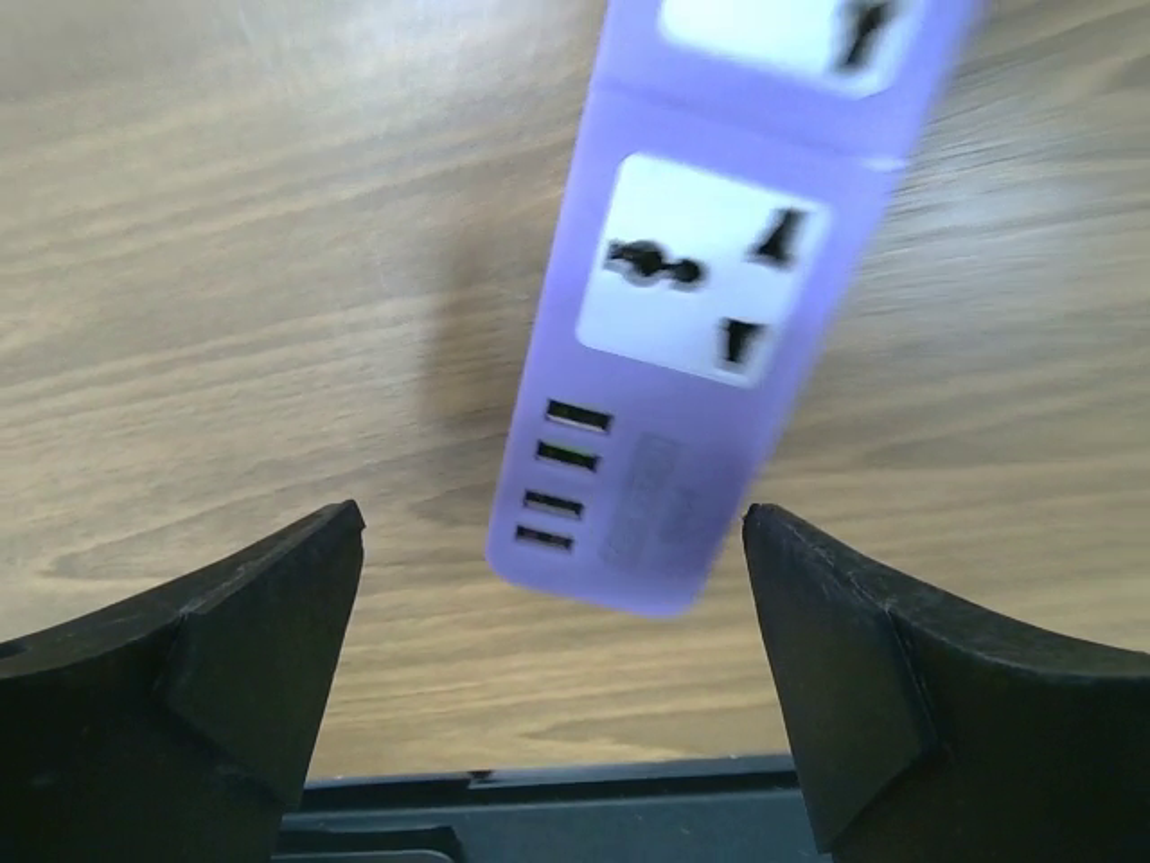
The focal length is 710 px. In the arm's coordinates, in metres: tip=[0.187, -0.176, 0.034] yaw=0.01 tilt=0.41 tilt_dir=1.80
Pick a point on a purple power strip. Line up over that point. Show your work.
Purple power strip: pixel (748, 133)
Spot straight below the gripper: (552, 518)
Offset right in the image ≈ 0.032 m
Offset up in the image ≈ 0.076 m
Image right, in the arm's axes = (cos(yaw), sin(yaw)) = (cos(0.01), sin(0.01)) = (1.000, 0.010)
Image up, in the arm's axes = (-sin(yaw), cos(yaw)) = (-0.010, 1.000)
Move = offset right * image right + offset up * image up = 0.032 * (1.000, 0.010) + 0.076 * (-0.010, 1.000) = (0.031, 0.076) m
Target = tip + move = (0.187, -0.176) + (0.031, 0.076) = (0.218, -0.100) m
Length of the move = sqrt(0.031^2 + 0.076^2) = 0.082 m
Lined up before the move (within 0.02 m)? 0.082 >= 0.02, so no
